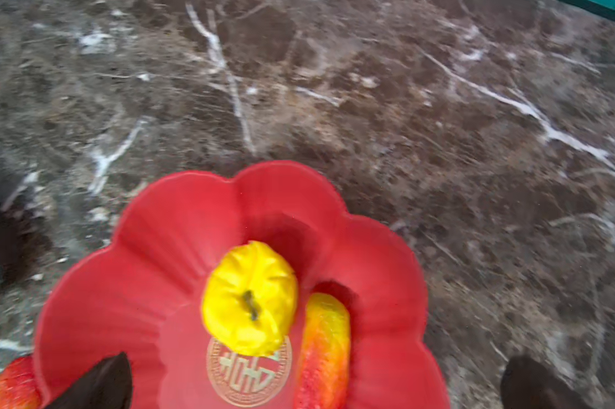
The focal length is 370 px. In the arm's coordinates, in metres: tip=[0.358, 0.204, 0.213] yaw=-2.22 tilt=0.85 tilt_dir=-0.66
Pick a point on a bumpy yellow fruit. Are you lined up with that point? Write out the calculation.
Bumpy yellow fruit: pixel (249, 294)
Spot straight below the gripper: (305, 339)
Gap right in the image: about -0.034 m
Gap up in the image: about 0.025 m
Image right, in the arm's axes = (cos(yaw), sin(yaw)) = (cos(-2.22), sin(-2.22)) = (-0.605, -0.797)
Image up, in the arm's axes = (-sin(yaw), cos(yaw)) = (0.797, -0.605)
Move = gap right * image right + gap up * image up = -0.034 * (-0.605, -0.797) + 0.025 * (0.797, -0.605) = (0.040, 0.012) m
New position = tip + move = (0.358, 0.204) + (0.040, 0.012) = (0.398, 0.216) m
Distance to move = sqrt(0.040^2 + 0.012^2) = 0.042 m
Lined up (within 0.02 m)? 0.042 >= 0.02, so no
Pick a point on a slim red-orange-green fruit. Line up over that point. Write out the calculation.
Slim red-orange-green fruit: pixel (319, 399)
Spot straight below the gripper: (305, 339)
Gap right in the image: about 0.009 m
Gap up in the image: about -0.032 m
Image right, in the arm's axes = (cos(yaw), sin(yaw)) = (cos(-2.22), sin(-2.22)) = (-0.605, -0.797)
Image up, in the arm's axes = (-sin(yaw), cos(yaw)) = (0.797, -0.605)
Move = gap right * image right + gap up * image up = 0.009 * (-0.605, -0.797) + (-0.032) * (0.797, -0.605) = (-0.031, 0.012) m
New position = tip + move = (0.358, 0.204) + (-0.031, 0.012) = (0.327, 0.216) m
Distance to move = sqrt((-0.031)^2 + 0.012^2) = 0.033 m
Lined up before the move (within 0.02 m)? 0.033 >= 0.02, so no
